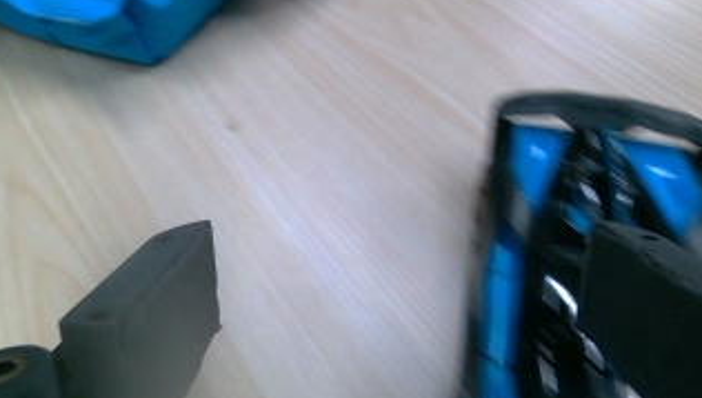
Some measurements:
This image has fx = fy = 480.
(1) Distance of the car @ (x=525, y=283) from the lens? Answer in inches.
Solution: 4.8 in.
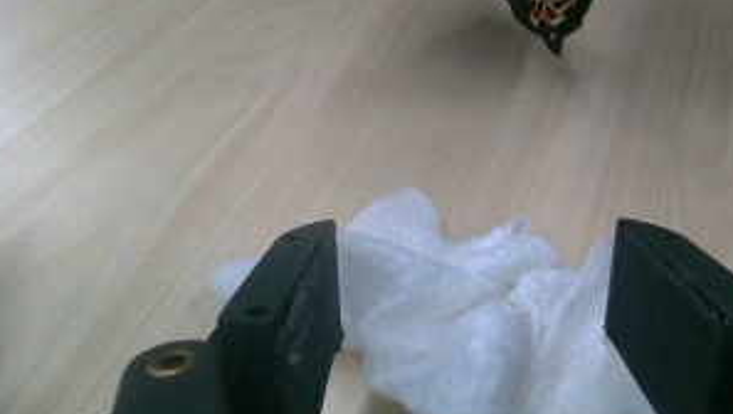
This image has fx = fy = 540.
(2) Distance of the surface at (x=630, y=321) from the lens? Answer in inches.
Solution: 3.3 in.
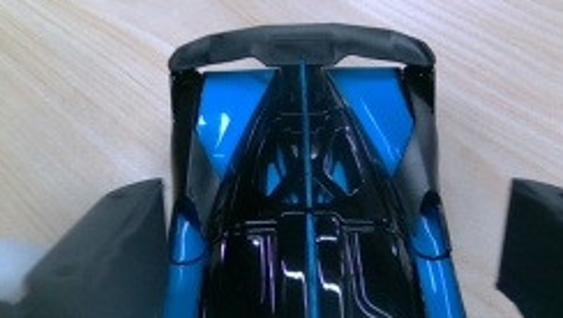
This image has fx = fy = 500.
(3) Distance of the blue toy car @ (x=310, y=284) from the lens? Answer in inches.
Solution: 3.6 in.
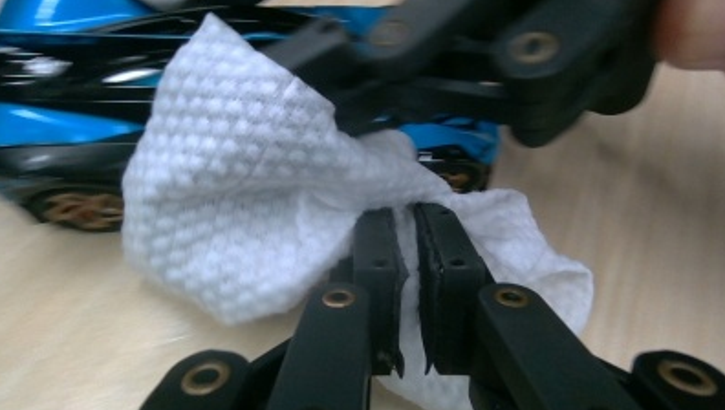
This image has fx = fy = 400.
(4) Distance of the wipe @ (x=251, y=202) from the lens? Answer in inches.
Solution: 2.9 in.
